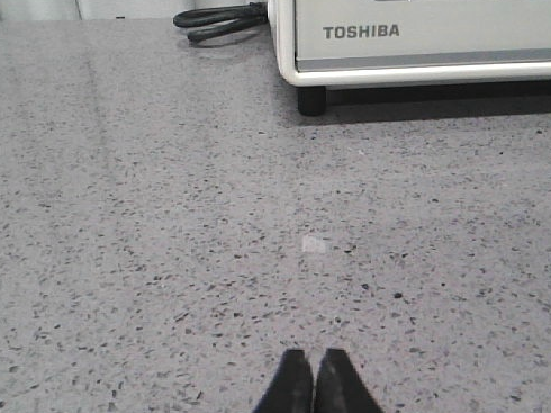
Question: Up or down, and how much, to bring the fingers in line with the oven at x=471, y=35 in the wrist camera picture? Answer in meters. Digits only. Count up as positive.
Answer: 0.066

Question: Could you tell me how far to the left or right the oven at x=471, y=35 is from the fingers? Answer in meters. Digits only. Count right as positive.
Answer: 0.090

Question: Given the gripper's current pointing direction, how far ahead of the fingertips is the oven at x=471, y=35? Answer in meters. Digits only.
Answer: 0.225

